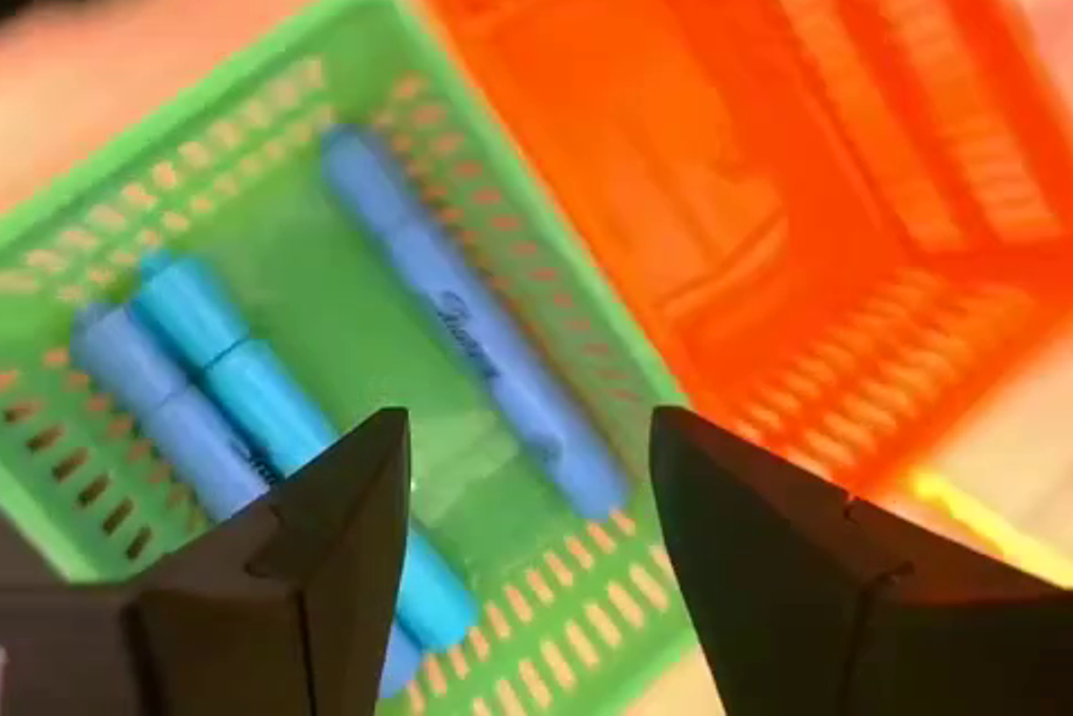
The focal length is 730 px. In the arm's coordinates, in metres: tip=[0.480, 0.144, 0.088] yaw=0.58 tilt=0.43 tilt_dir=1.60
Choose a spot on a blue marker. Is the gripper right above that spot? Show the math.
Blue marker: at (481, 333)
Where the gripper would land: (433, 393)
Offset right in the picture ≈ 0.009 m
Offset up in the picture ≈ 0.016 m
Picture right, in the arm's axes = (cos(yaw), sin(yaw)) = (cos(0.58), sin(0.58)) = (0.836, 0.548)
Picture up, in the arm's axes = (-sin(yaw), cos(yaw)) = (-0.548, 0.836)
Move = offset right × picture right + offset up × picture up = 0.009 × (0.836, 0.548) + 0.016 × (-0.548, 0.836) = (-0.001, 0.018) m
New position = tip + move = (0.480, 0.144) + (-0.001, 0.018) = (0.479, 0.162) m
Distance to move = √((-0.001)² + 0.018²) = 0.018 m
Lined up (within 0.02 m)? 0.018 < 0.02, so yes
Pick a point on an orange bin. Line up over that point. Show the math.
Orange bin: at (757, 68)
Where the gripper would land: (433, 393)
Offset right in the picture ≈ 0.094 m
Offset up in the picture ≈ 0.092 m
Picture right, in the arm's axes = (cos(yaw), sin(yaw)) = (cos(0.58), sin(0.58)) = (0.836, 0.548)
Picture up, in the arm's axes = (-sin(yaw), cos(yaw)) = (-0.548, 0.836)
Move = offset right × picture right + offset up × picture up = 0.094 × (0.836, 0.548) + 0.092 × (-0.548, 0.836) = (0.028, 0.128) m
New position = tip + move = (0.480, 0.144) + (0.028, 0.128) = (0.508, 0.272) m
Distance to move = √(0.028² + 0.128²) = 0.131 m
Lined up already (within 0.02 m)? 0.131 ≥ 0.02, so no
